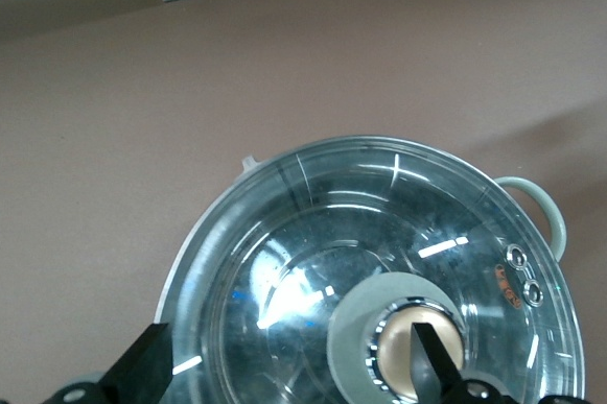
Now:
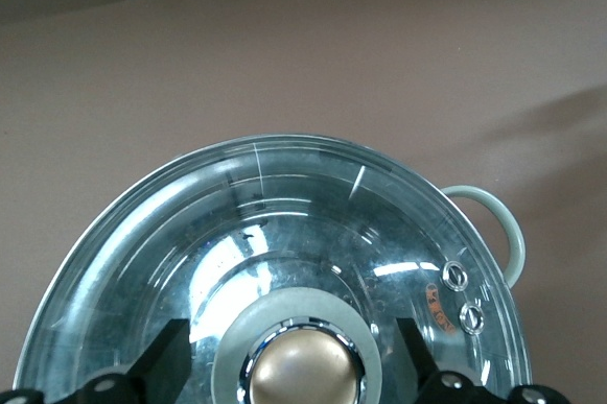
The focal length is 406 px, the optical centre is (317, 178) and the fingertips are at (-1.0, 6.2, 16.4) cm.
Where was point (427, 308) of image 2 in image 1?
[497, 286]
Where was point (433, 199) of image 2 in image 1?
[487, 190]
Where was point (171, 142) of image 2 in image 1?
[219, 141]
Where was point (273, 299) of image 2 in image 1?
[373, 283]
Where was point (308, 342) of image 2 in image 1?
[420, 316]
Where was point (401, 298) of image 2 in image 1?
[476, 278]
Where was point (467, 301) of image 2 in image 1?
[528, 278]
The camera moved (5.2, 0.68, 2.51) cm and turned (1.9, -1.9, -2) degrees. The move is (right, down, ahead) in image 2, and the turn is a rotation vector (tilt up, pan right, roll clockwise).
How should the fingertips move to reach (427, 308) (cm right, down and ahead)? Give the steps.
Same point in image 1: (497, 286)
Lens distortion: small
Without the rotation = (497, 286) rotated by (-1.9, 1.9, 2) degrees = (511, 309)
Parallax in x = 511 − 427 = 84 px
Pixels from centre = 511 − 317 = 194 px
Depth = (focal length × move right − pixels from centre × move ahead) ÷ parallax = (406 × 5.2 − 194 × 2.51) ÷ 84 = (2111.2 − 486.94) ÷ 84 = 1624.26 ÷ 84 = 19.3 cm
Right of the camera = (x − centre x) × depth ÷ focal length = (427 − 317) × 19.3 ÷ 406 = 5.2 cm
Down from the camera = (y − centre y) × depth ÷ focal length = (308 − 178) × 19.3 ÷ 406 = 6.2 cm
From the fingertips = (right, down, depth) − fingertips = (5.2, 6.2, 19.3) − (-1.0, 6.2, 16.4) = (6.2, 0.0, 2.9) cm
Between the fingers? no
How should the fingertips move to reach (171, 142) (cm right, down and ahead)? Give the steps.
Same point in image 1: (219, 141)
Lens distortion: small
Without the rotation = (219, 141) rotated by (-1.9, 1.9, 2) degrees = (234, 152)
Parallax in x = 234 − 171 = 63 px
Pixels from centre = 234 − 317 = -83 px
Depth = (focal length × move right − pixels from centre × move ahead) ÷ parallax = (406 × 5.2 − (-83) × 2.51) ÷ 63 = (2111.2 − (-208.33)) ÷ 63 = 2319.53 ÷ 63 = 36.8 cm
Right of the camera = (x − centre x) × depth ÷ focal length = (171 − 317) × 36.8 ÷ 406 = -13.2 cm
Down from the camera = (y − centre y) × depth ÷ focal length = (142 − 178) × 36.8 ÷ 406 = -3.3 cm
From the fingertips = (right, down, depth) − fingertips = (-13.2, -3.3, 36.8) − (-1.0, 6.2, 16.4) = (-12.2, -9.5, 20.4) cm
Between the fingers? no
